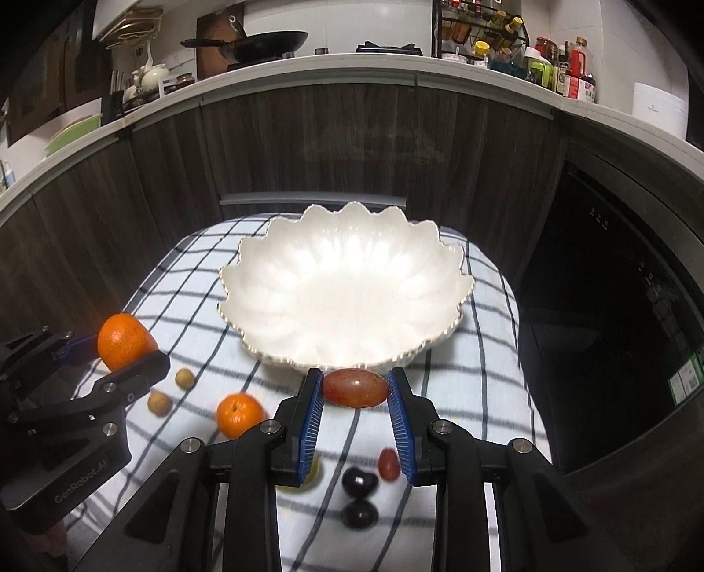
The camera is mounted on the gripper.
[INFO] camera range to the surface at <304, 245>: 38.9 cm
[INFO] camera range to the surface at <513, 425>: 21.2 cm
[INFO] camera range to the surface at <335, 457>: 20.7 cm
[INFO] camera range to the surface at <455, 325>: 22.1 cm
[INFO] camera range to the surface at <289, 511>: 16.9 cm
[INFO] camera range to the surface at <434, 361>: 27.5 cm
